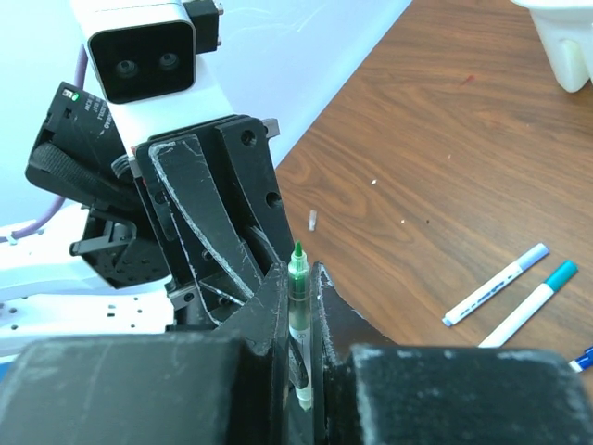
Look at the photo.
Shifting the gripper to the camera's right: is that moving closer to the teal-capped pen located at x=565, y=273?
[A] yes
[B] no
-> A
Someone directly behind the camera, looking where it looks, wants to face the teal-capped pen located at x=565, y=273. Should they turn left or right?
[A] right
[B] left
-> A
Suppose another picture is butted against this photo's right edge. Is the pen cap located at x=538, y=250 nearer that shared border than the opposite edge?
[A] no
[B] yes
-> B
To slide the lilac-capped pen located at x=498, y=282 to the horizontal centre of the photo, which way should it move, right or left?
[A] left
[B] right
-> A
